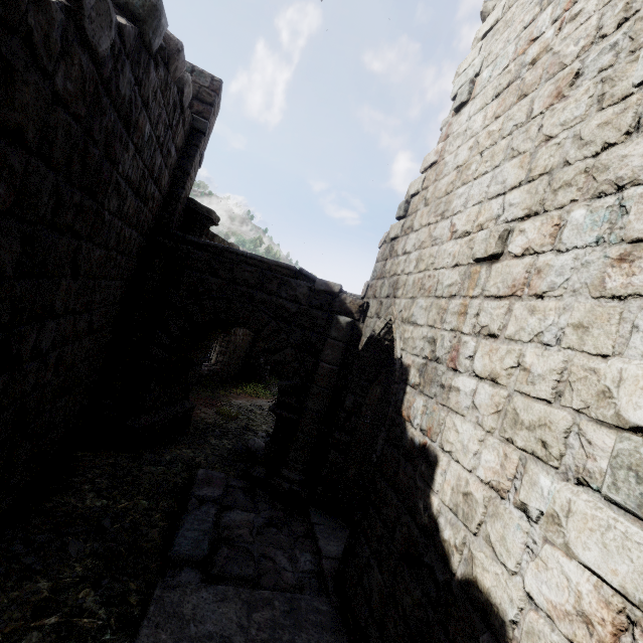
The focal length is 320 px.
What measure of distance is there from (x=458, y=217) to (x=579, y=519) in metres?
3.64

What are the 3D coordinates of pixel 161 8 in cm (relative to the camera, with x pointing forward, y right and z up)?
(348, -173, 339)

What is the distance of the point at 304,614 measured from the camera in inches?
159

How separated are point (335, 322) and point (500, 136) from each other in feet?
13.2

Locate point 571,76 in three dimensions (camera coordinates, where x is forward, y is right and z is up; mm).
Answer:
(3193, 2484, 2435)

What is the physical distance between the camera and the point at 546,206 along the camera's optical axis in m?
2.98

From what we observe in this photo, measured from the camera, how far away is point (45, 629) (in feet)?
10.3

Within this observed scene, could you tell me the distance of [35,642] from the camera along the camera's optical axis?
3.02m

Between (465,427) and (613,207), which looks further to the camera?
(465,427)

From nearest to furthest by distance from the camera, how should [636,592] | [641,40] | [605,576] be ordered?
1. [636,592]
2. [605,576]
3. [641,40]

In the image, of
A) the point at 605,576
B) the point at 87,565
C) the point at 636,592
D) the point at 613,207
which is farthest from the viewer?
the point at 87,565

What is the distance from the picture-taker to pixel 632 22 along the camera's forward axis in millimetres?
2700

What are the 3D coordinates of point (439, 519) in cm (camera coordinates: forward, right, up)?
(308, 113, -190)

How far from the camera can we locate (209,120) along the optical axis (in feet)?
24.7

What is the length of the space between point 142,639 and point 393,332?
4675 mm

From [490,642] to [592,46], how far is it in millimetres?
5106

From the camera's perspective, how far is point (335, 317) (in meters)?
6.68

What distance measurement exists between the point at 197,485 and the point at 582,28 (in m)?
8.22

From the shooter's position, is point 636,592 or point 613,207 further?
point 613,207

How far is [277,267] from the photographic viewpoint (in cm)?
705

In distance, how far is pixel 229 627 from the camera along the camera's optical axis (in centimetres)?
362

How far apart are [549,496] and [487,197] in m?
3.25

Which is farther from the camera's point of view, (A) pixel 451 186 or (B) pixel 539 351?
(A) pixel 451 186
